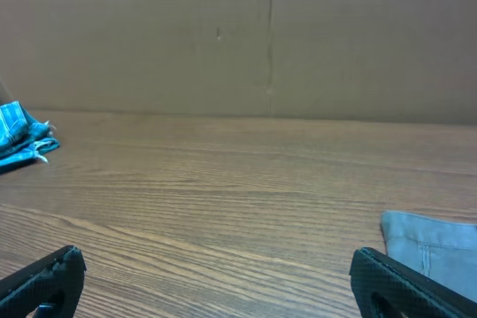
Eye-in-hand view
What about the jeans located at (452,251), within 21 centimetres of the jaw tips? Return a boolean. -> False
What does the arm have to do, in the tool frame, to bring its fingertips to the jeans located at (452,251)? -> Right by 23.1 centimetres, down by 12.9 centimetres, forward by 14.6 centimetres
